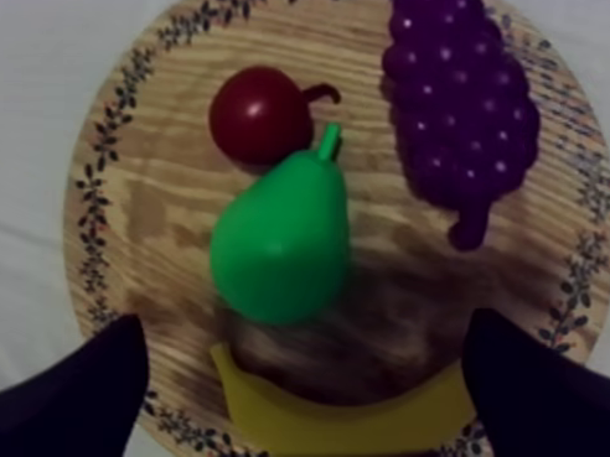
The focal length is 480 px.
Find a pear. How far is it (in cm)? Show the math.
Location: (282, 239)
Endpoints: (275, 165), (283, 324)
Apparent size = sqrt((283 - 275)**2 + (324 - 165)**2) = 159 px
Physical size ~ 7.4 cm
Depth = focal length * physical size / apparent size = 480 * 7.4 / 159 = 22.3 cm
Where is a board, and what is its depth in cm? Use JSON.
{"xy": [151, 202], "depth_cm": 28.4}
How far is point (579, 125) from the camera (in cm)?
21.6
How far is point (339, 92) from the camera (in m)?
0.259
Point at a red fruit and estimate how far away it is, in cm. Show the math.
Location: (256, 113)
Endpoints: (223, 85), (310, 142)
Apparent size = sqrt((310 - 223)**2 + (142 - 85)**2) = 104 px
Physical size ~ 5.2 cm
Depth = focal length * physical size / apparent size = 480 * 5.2 / 104 = 24.0 cm
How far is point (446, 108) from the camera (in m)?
0.195
